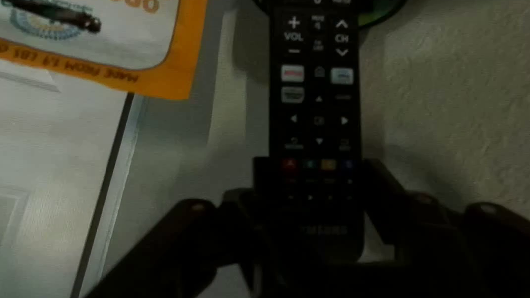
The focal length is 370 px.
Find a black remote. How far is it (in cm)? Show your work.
Location: (315, 103)
Opposite edges: (269, 99), (359, 98)
Apparent span = √((359 - 269)² + (99 - 98)²) = 90 px
Real span ≈ 4.1 cm
Depth = focal length · real span / apparent span = 370 · 4.1 / 90 = 16.9 cm
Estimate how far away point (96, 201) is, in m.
0.672
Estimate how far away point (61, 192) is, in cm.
65.8
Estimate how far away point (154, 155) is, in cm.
55.2
